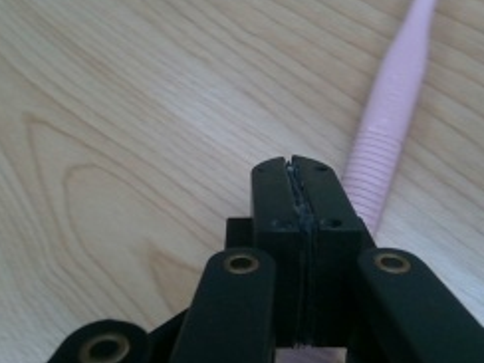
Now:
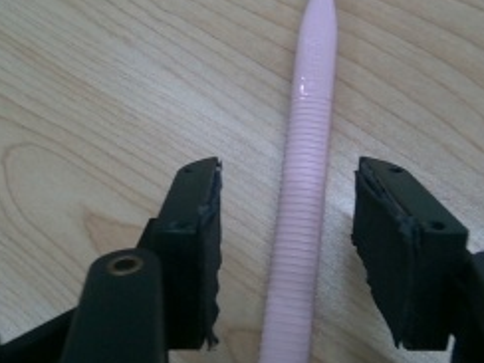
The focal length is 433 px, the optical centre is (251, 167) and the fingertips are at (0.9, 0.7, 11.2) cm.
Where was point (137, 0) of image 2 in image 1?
[220, 20]
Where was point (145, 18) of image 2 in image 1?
[228, 40]
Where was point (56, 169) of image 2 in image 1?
[122, 197]
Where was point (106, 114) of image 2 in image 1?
[180, 141]
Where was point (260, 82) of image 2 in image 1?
[355, 120]
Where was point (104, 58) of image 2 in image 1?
[181, 79]
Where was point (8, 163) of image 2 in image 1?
[70, 185]
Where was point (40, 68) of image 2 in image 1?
[112, 85]
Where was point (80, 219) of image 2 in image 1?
[145, 257]
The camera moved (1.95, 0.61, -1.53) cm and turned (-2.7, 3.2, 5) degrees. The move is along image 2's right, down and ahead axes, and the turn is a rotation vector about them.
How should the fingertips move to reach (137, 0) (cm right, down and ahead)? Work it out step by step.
In image 1: (220, 20)
Lens distortion: small
With the camera's turn undone = (220, 20) rotated by (2.7, -3.2, -5) degrees = (181, 0)
Parallax in x = 181 - 137 = 44 px
Pixels from centre = 181 - 251 = -70 px
Depth = (focal length * move right - pixels from centre * move ahead) / parallax = (433 * 1.95 - (-70) * (-1.53)) / 44 = (844.35 - 107.1) / 44 = 737.25 / 44 = 16.8 cm
Right of the camera = (x - centre x) * depth / focal length = (137 - 251) * 16.8 / 433 = -4.4 cm
Down from the camera = (y - centre y) * depth / focal length = (0 - 167) * 16.8 / 433 = -6.5 cm
From the fingertips = (right, down, depth) - fingertips = (-4.4, -6.5, 16.8) - (0.9, 0.7, 11.2) = (-5.3, -7.2, 5.6) cm
Between the fingers? no
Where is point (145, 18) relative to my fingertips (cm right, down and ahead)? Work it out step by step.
In image 1: (228, 40)
Lens distortion: small
With the camera's turn undone = (228, 40) rotated by (2.7, -3.2, -5) degrees = (191, 20)
Parallax in x = 191 - 145 = 46 px
Pixels from centre = 191 - 251 = -60 px
Depth = (focal length * move right - pixels from centre * move ahead) / parallax = (433 * 1.95 - (-60) * (-1.53)) / 46 = (844.35 - 91.8) / 46 = 752.55 / 46 = 16.4 cm
Right of the camera = (x - centre x) * depth / focal length = (145 - 251) * 16.4 / 433 = -4.0 cm
Down from the camera = (y - centre y) * depth / focal length = (18 - 167) * 16.4 / 433 = -5.6 cm
From the fingertips = (right, down, depth) - fingertips = (-4.0, -5.6, 16.4) - (0.9, 0.7, 11.2) = (-4.9, -6.3, 5.2) cm
Between the fingers? no
